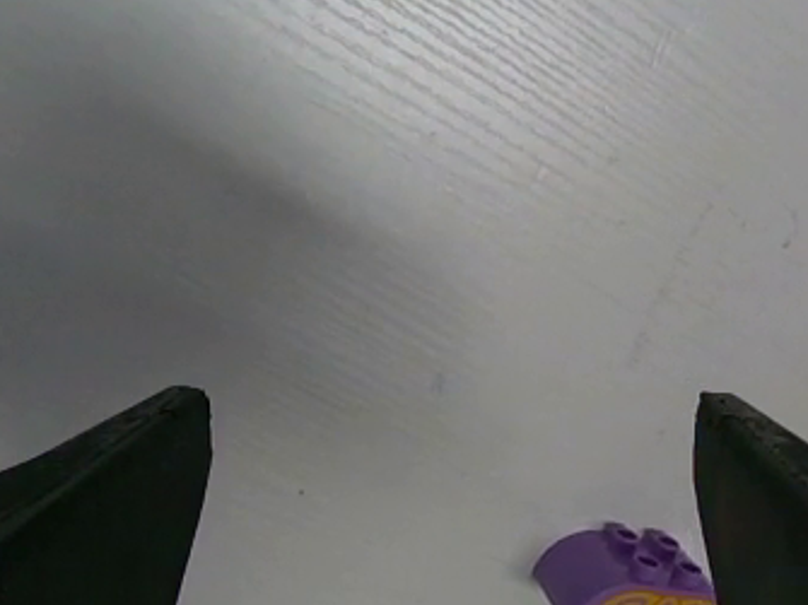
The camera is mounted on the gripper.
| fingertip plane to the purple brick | 1.5 inches |
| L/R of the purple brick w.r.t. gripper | right |
